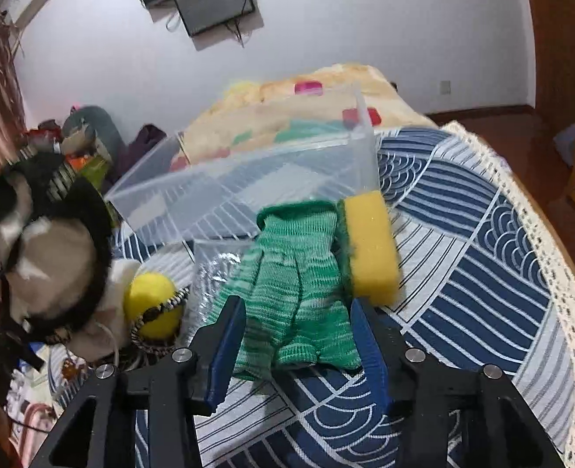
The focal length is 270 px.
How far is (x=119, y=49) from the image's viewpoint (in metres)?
1.16

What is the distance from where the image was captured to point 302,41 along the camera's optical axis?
125.7 cm

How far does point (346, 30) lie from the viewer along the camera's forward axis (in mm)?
1201

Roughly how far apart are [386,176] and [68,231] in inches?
9.81

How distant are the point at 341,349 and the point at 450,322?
0.07 meters

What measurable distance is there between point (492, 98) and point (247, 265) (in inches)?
86.48

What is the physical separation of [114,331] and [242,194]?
13.5 centimetres

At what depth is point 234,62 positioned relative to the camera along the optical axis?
1.33m

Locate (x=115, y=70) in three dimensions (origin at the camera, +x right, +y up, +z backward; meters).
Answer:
(-1.122, 1.061, -1.255)

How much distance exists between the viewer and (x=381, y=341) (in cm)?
8.2

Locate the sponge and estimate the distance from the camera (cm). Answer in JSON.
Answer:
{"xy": [369, 245], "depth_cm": 14.0}

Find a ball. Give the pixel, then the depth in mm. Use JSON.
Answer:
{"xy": [153, 298], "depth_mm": 160}

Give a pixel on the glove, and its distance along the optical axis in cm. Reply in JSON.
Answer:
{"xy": [299, 294], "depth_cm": 13.1}

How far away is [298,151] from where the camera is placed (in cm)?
16.7

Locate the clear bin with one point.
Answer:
(251, 193)

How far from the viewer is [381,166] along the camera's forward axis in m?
0.25

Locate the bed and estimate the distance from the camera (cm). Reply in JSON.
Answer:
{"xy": [501, 254], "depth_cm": 13.9}

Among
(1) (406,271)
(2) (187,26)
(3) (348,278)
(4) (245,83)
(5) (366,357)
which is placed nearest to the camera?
(5) (366,357)

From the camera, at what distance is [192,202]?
0.22 metres

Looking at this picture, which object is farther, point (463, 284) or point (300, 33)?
point (300, 33)

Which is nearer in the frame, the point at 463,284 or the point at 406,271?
the point at 463,284

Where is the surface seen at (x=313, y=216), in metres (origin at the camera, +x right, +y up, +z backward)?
(0.016, 0.011, -0.170)
